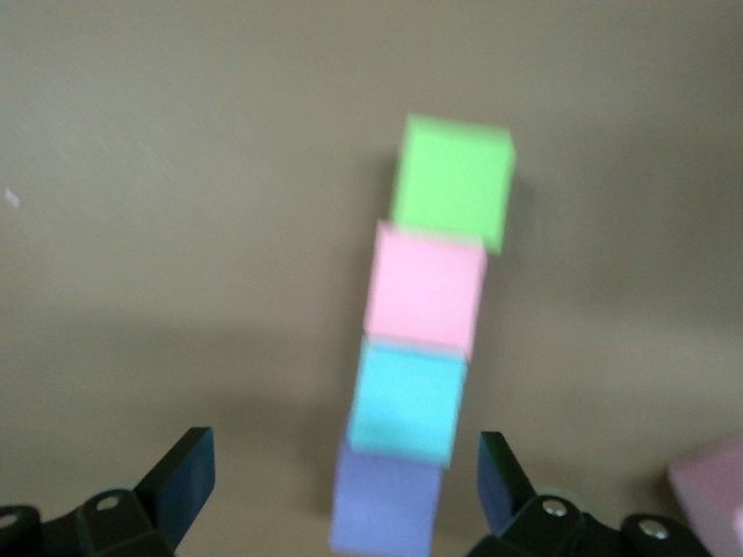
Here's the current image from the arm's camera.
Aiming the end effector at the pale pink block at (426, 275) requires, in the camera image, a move up.
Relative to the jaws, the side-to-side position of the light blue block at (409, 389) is 3 cm to the right.
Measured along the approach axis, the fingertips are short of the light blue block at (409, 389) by 9 cm.
